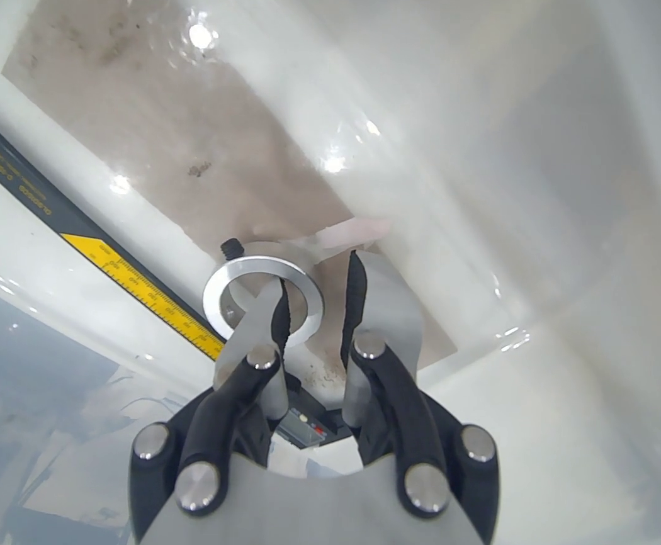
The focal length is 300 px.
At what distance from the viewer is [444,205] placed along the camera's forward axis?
11.9cm

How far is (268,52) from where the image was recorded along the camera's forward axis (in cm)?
9.2

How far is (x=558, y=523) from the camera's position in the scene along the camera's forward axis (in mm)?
320

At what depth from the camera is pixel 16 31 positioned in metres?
0.08

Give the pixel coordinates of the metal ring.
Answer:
(260, 267)

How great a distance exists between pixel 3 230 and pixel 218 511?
15.1 cm

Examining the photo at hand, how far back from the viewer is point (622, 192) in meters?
0.12

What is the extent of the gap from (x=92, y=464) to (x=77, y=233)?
105 millimetres

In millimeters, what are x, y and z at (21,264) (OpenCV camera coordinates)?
(-142, -4, 125)

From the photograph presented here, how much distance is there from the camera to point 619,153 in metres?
0.11

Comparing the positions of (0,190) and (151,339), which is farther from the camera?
(151,339)

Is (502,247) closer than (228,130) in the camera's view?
No

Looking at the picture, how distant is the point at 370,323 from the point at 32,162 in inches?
5.41

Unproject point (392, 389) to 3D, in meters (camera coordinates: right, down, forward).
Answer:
(0.016, 0.029, 0.074)

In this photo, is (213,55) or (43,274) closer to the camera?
(213,55)

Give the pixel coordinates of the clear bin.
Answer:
[547, 214]

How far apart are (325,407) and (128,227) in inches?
5.64

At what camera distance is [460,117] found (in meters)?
0.10

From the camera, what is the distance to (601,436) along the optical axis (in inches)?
8.70
